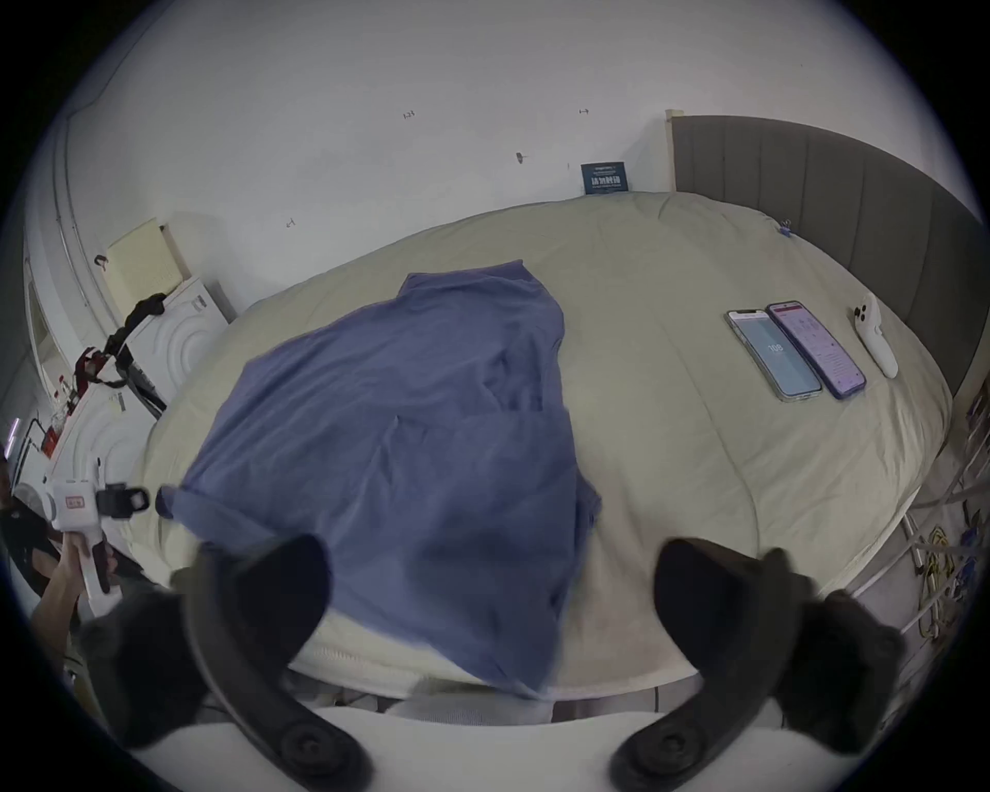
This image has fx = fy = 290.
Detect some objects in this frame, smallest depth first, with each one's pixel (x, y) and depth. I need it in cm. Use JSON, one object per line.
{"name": "blue cloth", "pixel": [423, 433], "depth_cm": 25.4}
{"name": "small blue object", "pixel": [599, 178], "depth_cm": 85.2}

